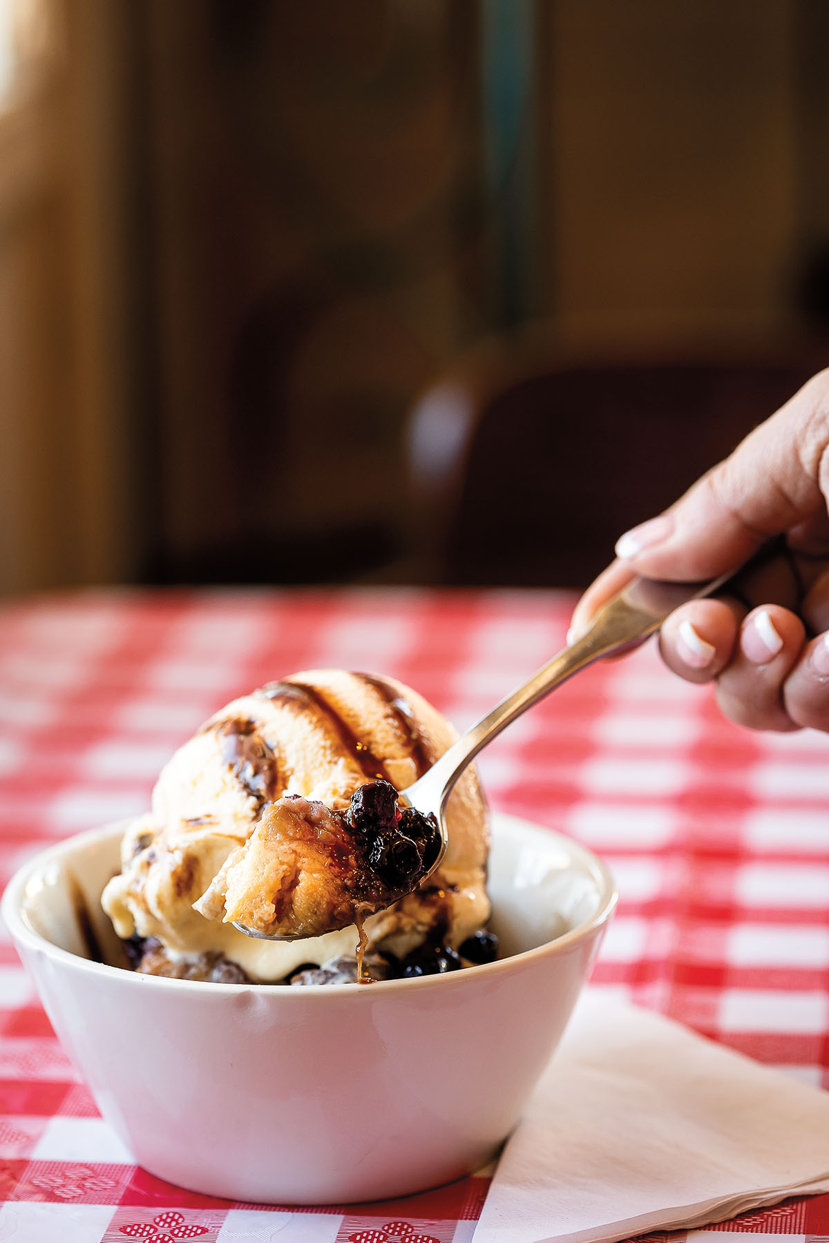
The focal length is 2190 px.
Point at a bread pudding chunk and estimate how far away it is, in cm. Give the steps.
Position in the image: (323, 863)
Opposite edges: (197, 907), (435, 826)
Size in pixels = sqrt((435 - 197)**2 + (907 - 826)**2) = 251 px
Real size ~ 4.4 cm
Distance from the camera = focal length * real size / size in pixels = 2190 * 4.4 / 251 = 38.4 cm
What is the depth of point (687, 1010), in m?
0.465
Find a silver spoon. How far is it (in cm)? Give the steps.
Position in the image: (592, 644)
Opposite edges: (260, 938), (729, 573)
Size in pixels = sqrt((729 - 260)**2 + (938 - 573)**2) = 594 px
Real size ~ 12.2 cm
Distance from the camera = focal length * real size / size in pixels = 2190 * 12.2 / 594 = 45.0 cm
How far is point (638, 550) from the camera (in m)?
0.485
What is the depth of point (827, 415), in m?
0.458
